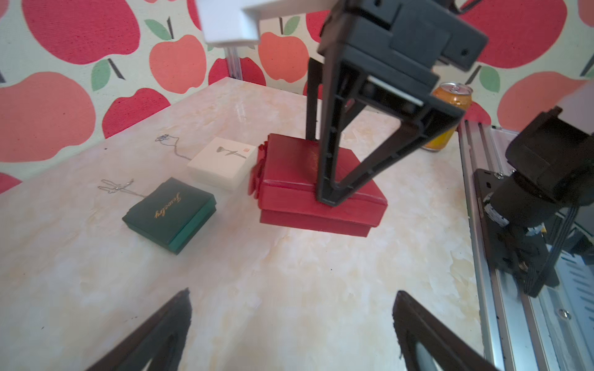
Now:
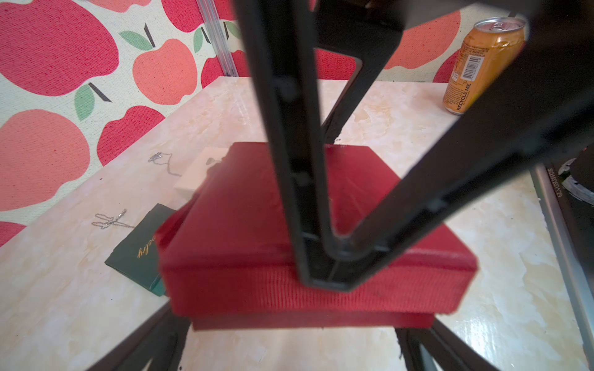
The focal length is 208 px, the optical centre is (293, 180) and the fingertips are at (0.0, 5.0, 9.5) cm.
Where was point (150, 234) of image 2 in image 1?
[166, 200]
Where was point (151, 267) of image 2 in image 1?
[167, 227]
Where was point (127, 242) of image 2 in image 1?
[144, 205]
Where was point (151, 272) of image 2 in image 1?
[166, 231]
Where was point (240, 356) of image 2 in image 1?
[240, 303]
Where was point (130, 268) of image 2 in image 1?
[146, 226]
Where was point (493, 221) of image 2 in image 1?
[436, 228]
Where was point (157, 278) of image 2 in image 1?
[173, 235]
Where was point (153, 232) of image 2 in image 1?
[169, 199]
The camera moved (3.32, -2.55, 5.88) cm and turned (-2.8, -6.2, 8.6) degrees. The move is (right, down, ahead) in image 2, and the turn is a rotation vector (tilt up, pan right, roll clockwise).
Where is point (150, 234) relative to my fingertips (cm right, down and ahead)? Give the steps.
In image 1: (166, 200)
Lens distortion: small
Without the rotation = (166, 200) rotated by (2.8, 6.2, -8.6) degrees = (199, 205)
Parallax in x = 199 - 150 = 49 px
Pixels from centre = 199 - 293 = -94 px
Depth = (focal length * move right - pixels from centre * move ahead) / parallax = (208 * 3.32 - (-94) * 5.88) / 49 = (690.56 - (-552.72)) / 49 = 1243.28 / 49 = 25.4 cm
Right of the camera: about -17.5 cm
Down from the camera: about 6.1 cm
Offset = (right, down, depth) - fingertips = (-17.5, 6.1, 25.4) - (0.0, 5.0, 9.5) = (-17.5, 1.1, 15.9) cm
Between the fingers? no
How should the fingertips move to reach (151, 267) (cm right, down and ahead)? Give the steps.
In image 1: (167, 227)
Lens distortion: small
Without the rotation = (167, 227) rotated by (2.8, 6.2, -8.6) degrees = (204, 230)
Parallax in x = 204 - 151 = 53 px
Pixels from centre = 204 - 293 = -89 px
Depth = (focal length * move right - pixels from centre * move ahead) / parallax = (208 * 3.32 - (-89) * 5.88) / 53 = (690.56 - (-523.32)) / 53 = 1213.88 / 53 = 22.9 cm
Right of the camera: about -15.6 cm
Down from the camera: about 8.9 cm
Offset = (right, down, depth) - fingertips = (-15.6, 8.9, 22.9) - (0.0, 5.0, 9.5) = (-15.6, 3.9, 13.4) cm
Between the fingers? no
